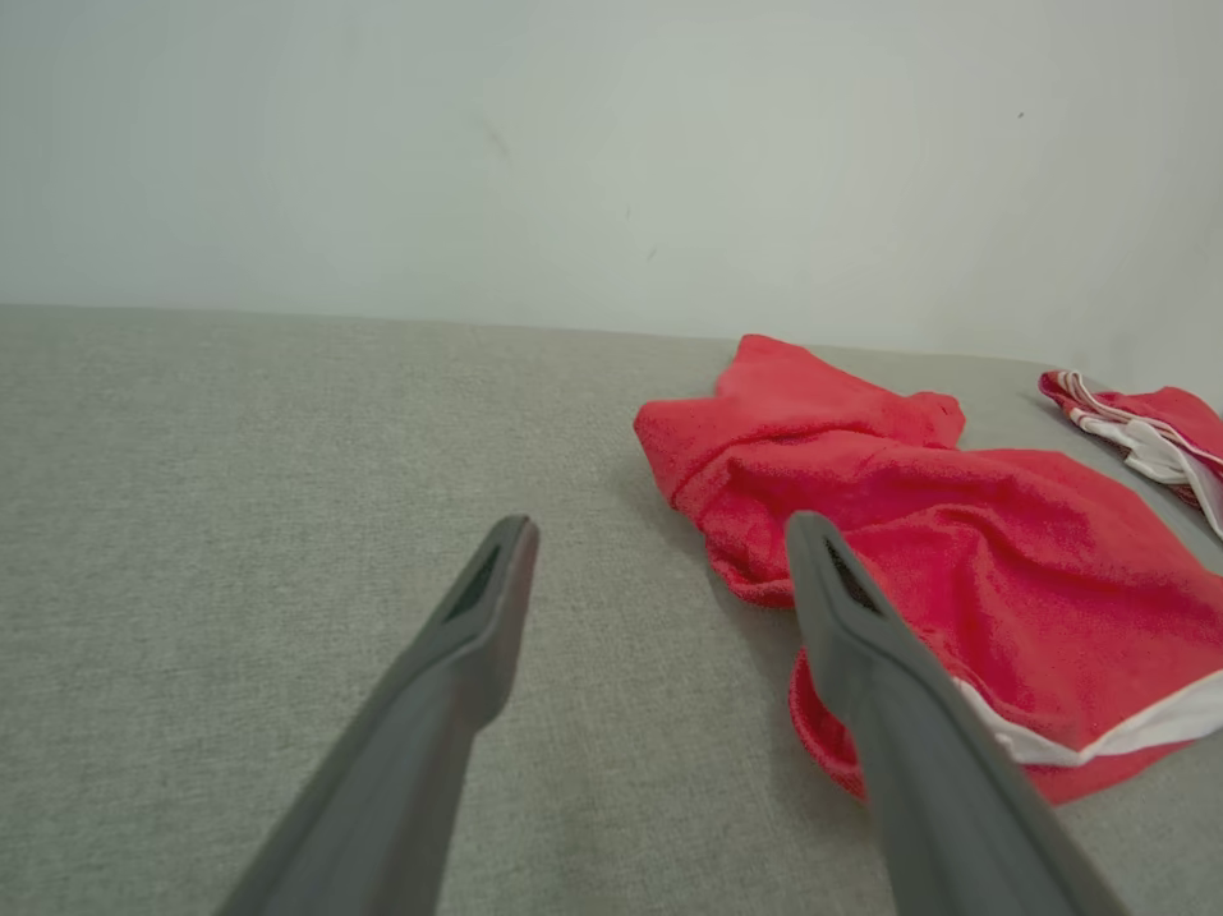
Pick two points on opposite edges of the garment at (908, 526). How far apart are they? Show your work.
True size ≈ 23.6 cm
Opposite edges: (709, 397), (1217, 727)
Size in the image = √((1217 - 709)² + (727 - 397)²) = 606 px
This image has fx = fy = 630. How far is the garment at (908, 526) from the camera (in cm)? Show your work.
Depth = focal length · true size / size in the image = 630 · 23.6 / 606 = 24.5 cm
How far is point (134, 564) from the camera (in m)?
0.19
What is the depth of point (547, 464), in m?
0.26
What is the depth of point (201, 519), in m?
0.21
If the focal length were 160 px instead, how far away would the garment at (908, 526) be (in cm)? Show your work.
Depth = focal length · true size / size in the image = 160 · 23.6 / 606 = 6.2 cm
